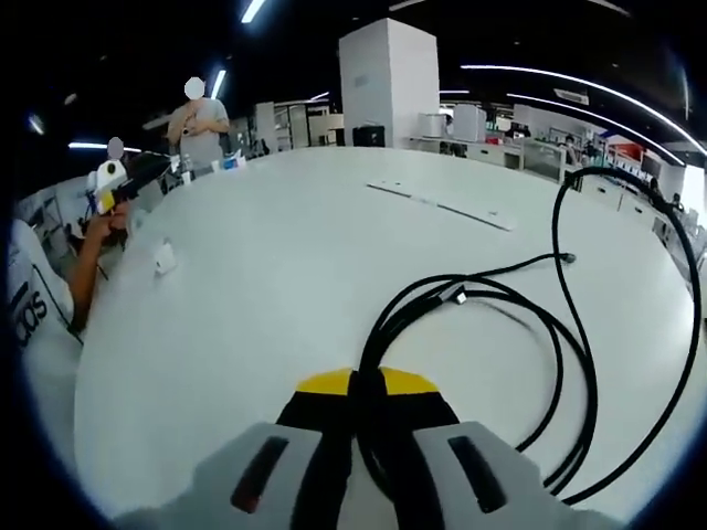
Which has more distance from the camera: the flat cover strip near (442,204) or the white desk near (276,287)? The flat cover strip.
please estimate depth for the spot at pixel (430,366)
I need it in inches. 5.0 inches.
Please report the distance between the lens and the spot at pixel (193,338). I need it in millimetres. 148 millimetres.
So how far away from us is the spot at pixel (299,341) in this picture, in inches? 5.9 inches.
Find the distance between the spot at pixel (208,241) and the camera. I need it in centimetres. 30.7 centimetres.
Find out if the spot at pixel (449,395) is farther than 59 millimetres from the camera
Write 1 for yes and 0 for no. 1
